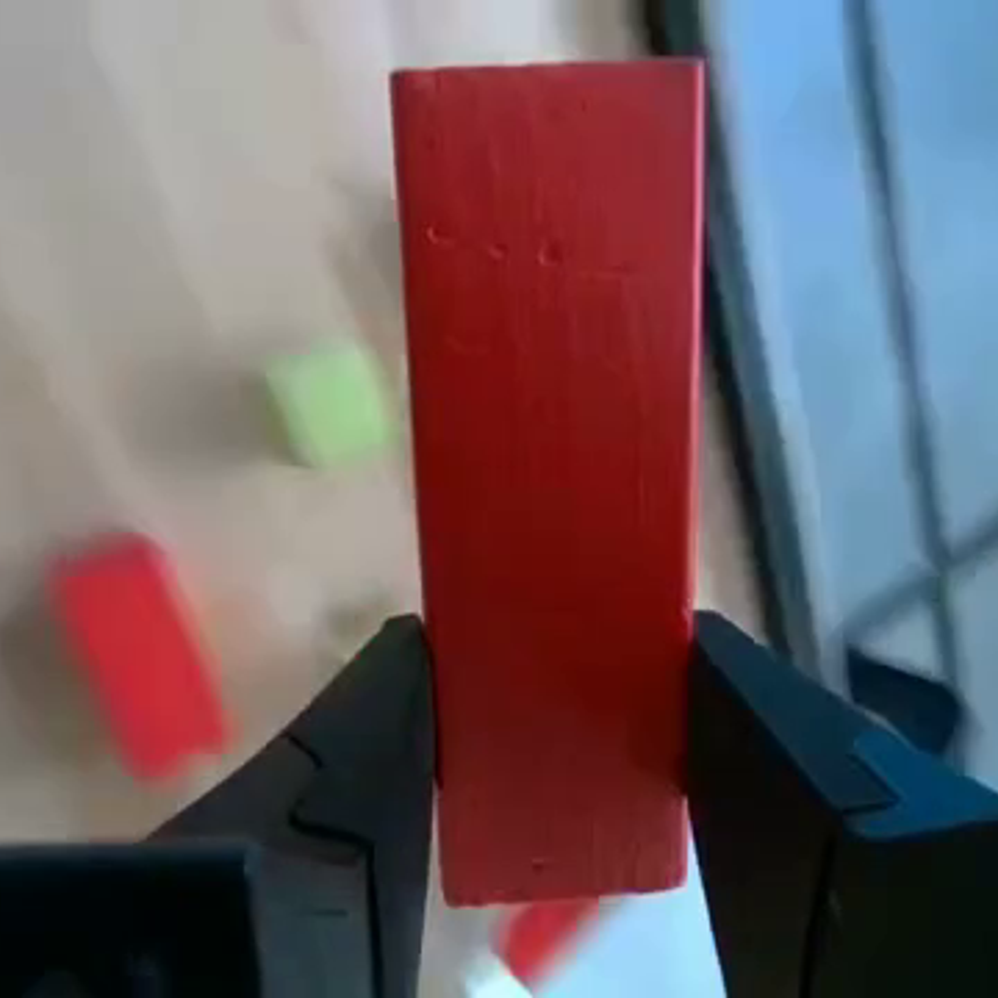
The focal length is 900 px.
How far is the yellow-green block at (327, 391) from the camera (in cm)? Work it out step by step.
Real size ≈ 3.4 cm
Edges: (314, 349), (348, 460)
Apparent size = √((348 − 314)² + (460 − 349)²) = 116 px
Distance from the camera = focal length × real size / apparent size = 900 × 3.4 / 116 = 26.4 cm
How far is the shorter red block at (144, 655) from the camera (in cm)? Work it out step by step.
Real size ≈ 6.8 cm
Edges: (94, 545), (189, 754)
Apparent size = √((189 − 94)² + (754 − 545)²) = 230 px
Distance from the camera = focal length × real size / apparent size = 900 × 6.8 / 230 = 26.6 cm
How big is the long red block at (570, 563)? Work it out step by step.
Real size ≈ 8.6 cm
Edges: (545, 68), (588, 893)
Apparent size = √((588 − 545)² + (893 − 68)²) = 826 px
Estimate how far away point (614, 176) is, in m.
0.08
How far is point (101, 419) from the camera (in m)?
0.26
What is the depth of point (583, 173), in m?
0.08
